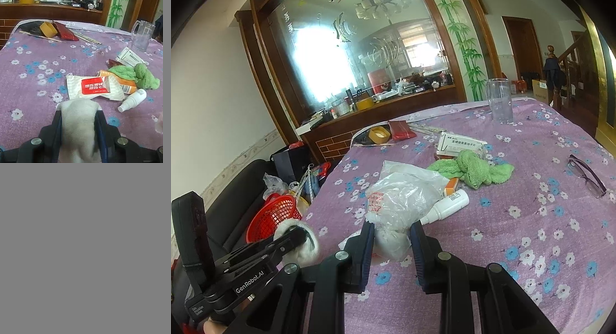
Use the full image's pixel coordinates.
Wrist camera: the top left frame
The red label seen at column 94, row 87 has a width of 3.8 centimeters.
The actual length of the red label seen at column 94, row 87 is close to 5.9 centimeters.
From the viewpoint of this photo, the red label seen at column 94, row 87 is 29.9 centimeters away.
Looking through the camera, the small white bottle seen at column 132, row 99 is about 29.2 centimeters away.
